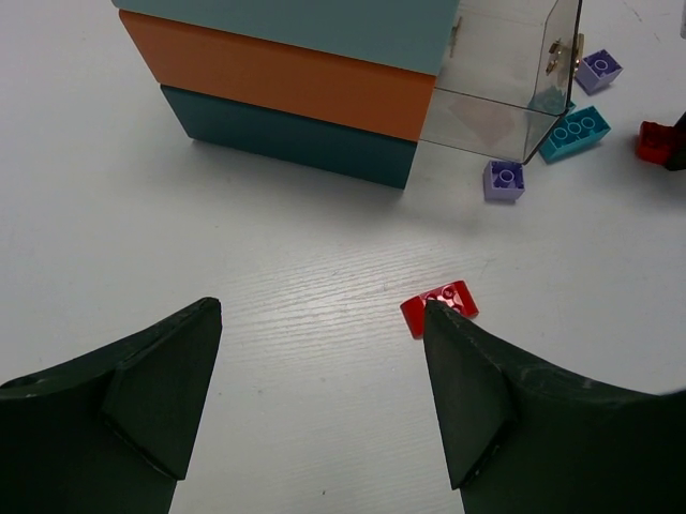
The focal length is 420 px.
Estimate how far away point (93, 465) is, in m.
0.073
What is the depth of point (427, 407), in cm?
35.2
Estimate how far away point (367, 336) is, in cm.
37.2
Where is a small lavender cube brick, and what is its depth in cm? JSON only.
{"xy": [504, 177], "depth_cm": 40.9}
